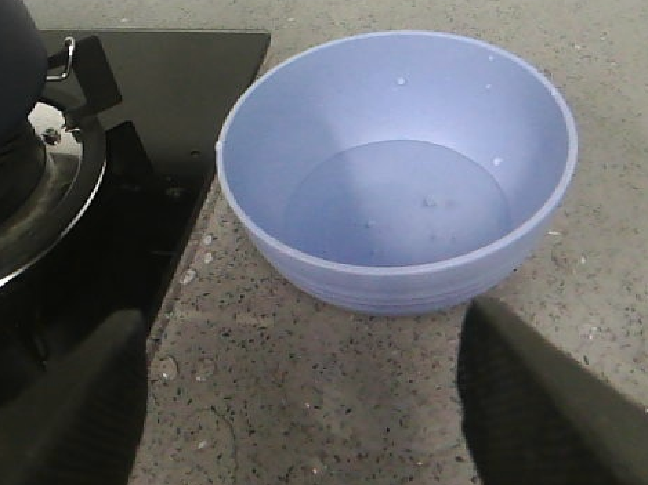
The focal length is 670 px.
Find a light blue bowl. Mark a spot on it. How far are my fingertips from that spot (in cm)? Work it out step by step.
Where the fingertips would meet: at (310, 353), depth ≈ 11.7 cm
Light blue bowl: at (398, 163), depth ≈ 34.3 cm
Ahead = object depth - fingertip depth = 34.3 - 11.7 = 22.6 cm
Right of the fingertips ≈ 4.6 cm
Down from the fingertips ≈ -3.5 cm
Straight-line distance = √(ahead² + right² + down²) = √(22.6² + 4.6² + (-3.5)²) = 23.3 cm
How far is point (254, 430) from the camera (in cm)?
27.4
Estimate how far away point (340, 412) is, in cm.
27.5
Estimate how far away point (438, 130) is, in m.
0.33
